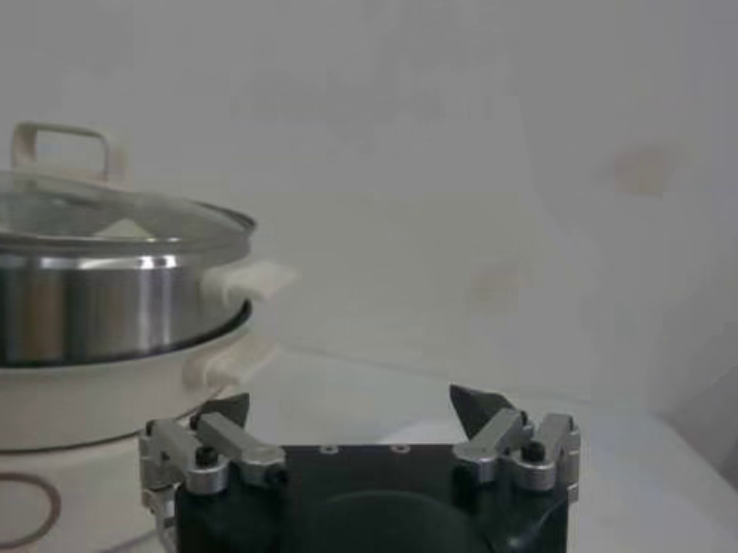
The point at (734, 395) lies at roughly 687 mm from the camera.
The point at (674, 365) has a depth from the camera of 687 mm.
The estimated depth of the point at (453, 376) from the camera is 721 mm.
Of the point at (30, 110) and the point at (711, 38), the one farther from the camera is the point at (30, 110).
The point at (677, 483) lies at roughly 535 mm from the camera.
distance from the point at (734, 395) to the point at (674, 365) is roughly 86 mm
